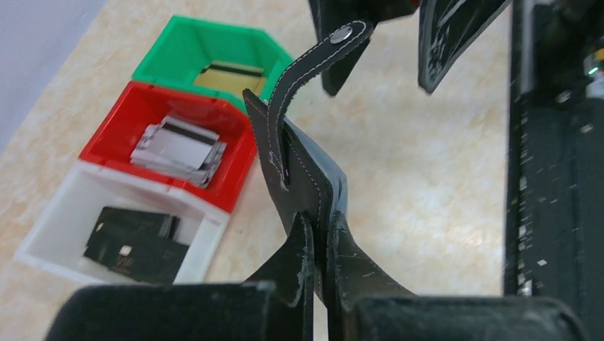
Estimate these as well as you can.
How far does pixel [501, 84] lie from the point of view of this shot?
Pixel [501, 84] sits about 19.4 in away.

How far away does pixel [585, 29] sit from the point where this was shot?
That's 16.6 in.

how far is it pixel [409, 311] to pixel [396, 279]
Around 15.4 in, point to point.

how far is it pixel [238, 257] to pixel [585, 29]
Around 20.3 in, point to point.

